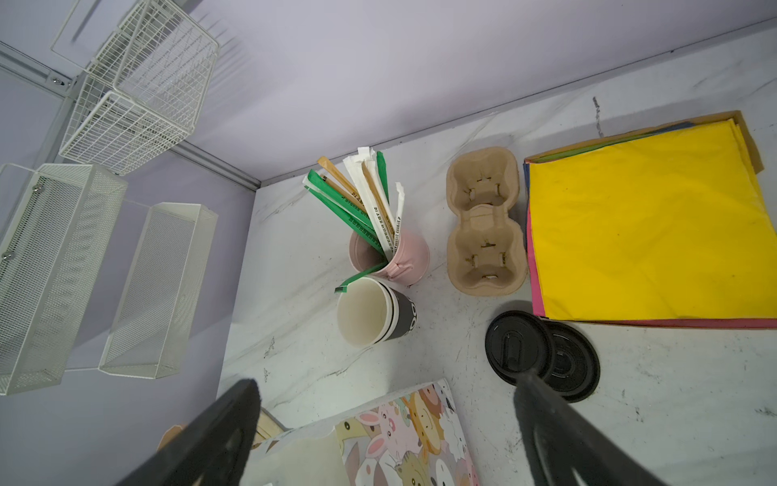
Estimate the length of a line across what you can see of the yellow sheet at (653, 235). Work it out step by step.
Physical size ~ 19.7 cm
Edge pixels: (652, 136), (655, 318)
Apparent size = sqrt((655 - 652)**2 + (318 - 136)**2) = 182 px
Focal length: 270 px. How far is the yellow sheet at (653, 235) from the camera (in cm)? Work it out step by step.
Distance from the camera = focal length * physical size / apparent size = 270 * 19.7 / 182 = 29.2 cm
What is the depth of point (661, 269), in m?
0.288
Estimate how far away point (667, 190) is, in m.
0.303
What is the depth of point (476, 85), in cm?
47.5
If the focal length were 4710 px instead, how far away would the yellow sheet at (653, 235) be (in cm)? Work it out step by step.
Distance from the camera = focal length * physical size / apparent size = 4710 * 19.7 / 182 = 509.8 cm
